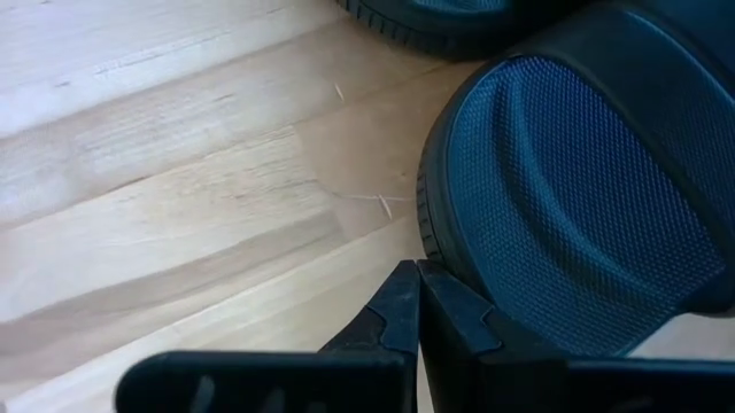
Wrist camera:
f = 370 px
| depth order pixel (x=138, y=17) vs pixel (x=688, y=205) - farther | Pixel (x=138, y=17). |
| est. distance pixel (x=441, y=38) to pixel (x=208, y=217) | 11 cm. |
| pixel (x=441, y=38) camera distance | 14 cm. |
| pixel (x=269, y=291) z distance from camera | 12 cm. |
| Euclidean pixel (x=138, y=17)–pixel (x=139, y=125) | 4 cm. |
| pixel (x=459, y=113) depth estimate | 12 cm. |
